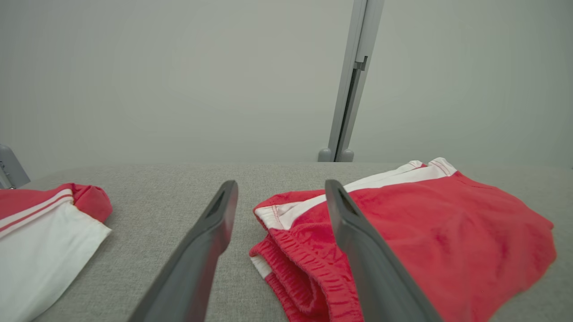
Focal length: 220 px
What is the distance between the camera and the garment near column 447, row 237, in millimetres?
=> Maybe 188 millimetres.
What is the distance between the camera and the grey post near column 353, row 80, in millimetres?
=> Maybe 608 millimetres.
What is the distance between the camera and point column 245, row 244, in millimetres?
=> Maybe 199 millimetres.
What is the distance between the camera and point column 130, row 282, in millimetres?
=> Maybe 163 millimetres.
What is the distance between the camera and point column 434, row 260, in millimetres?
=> Maybe 163 millimetres.
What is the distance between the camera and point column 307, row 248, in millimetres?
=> Maybe 160 millimetres.
